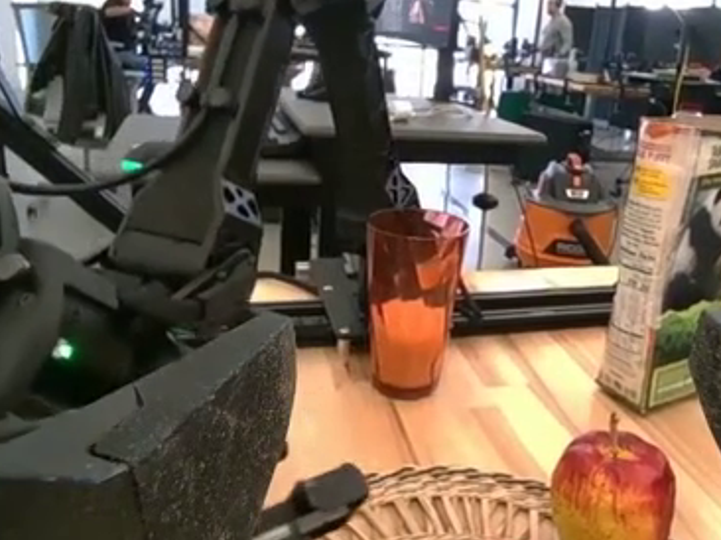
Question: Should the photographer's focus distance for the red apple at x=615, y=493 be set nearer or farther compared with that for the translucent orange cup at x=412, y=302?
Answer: Nearer

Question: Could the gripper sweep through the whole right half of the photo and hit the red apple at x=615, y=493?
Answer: Yes

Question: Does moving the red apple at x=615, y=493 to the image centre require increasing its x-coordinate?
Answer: No

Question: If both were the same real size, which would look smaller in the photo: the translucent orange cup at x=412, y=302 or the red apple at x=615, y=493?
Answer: The translucent orange cup

